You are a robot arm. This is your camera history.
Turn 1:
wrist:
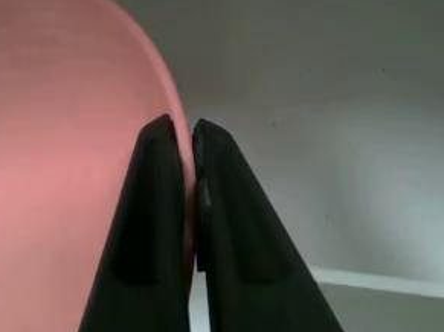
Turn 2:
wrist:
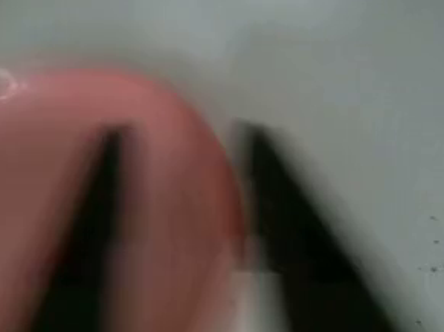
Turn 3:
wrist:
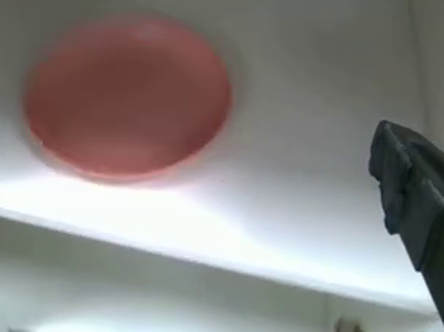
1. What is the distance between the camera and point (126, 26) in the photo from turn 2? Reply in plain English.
Point (126, 26) in the photo from turn 2 has a depth from the camera of 21.9 centimeters.
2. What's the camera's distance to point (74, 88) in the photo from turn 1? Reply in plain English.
Measured from the camera, point (74, 88) in the photo from turn 1 is 14.0 centimeters away.
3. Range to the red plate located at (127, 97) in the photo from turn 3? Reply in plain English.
The red plate located at (127, 97) in the photo from turn 3 sits 39.8 centimeters from the camera.
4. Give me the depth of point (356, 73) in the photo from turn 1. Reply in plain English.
Seen from the camera, point (356, 73) in the photo from turn 1 lies at a depth of 23.4 centimeters.
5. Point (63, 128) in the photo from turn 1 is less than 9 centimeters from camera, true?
No.
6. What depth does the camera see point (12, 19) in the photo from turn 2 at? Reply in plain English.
From where the picture was taken, point (12, 19) in the photo from turn 2 is about 24.2 centimeters away.
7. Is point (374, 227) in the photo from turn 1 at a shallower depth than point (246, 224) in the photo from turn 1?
No.
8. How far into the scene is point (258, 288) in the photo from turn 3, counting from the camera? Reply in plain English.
The camera sees point (258, 288) in the photo from turn 3 at a depth of 58.2 centimeters.
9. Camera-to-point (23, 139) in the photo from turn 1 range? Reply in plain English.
Point (23, 139) in the photo from turn 1 appears at a camera distance of 14.8 centimeters.
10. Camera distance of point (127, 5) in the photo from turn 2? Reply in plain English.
The distance between the camera and point (127, 5) in the photo from turn 2 comes out to 22.6 centimeters.
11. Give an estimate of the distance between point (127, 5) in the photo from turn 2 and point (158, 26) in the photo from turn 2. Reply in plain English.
The 3D distance between point (127, 5) in the photo from turn 2 and point (158, 26) in the photo from turn 2 comes to 2.3 centimeters.
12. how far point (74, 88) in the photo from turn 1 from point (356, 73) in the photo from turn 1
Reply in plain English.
Straight-line distance, point (74, 88) in the photo from turn 1 to point (356, 73) in the photo from turn 1: 14.1 centimeters.
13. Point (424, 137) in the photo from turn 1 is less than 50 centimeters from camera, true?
Yes.
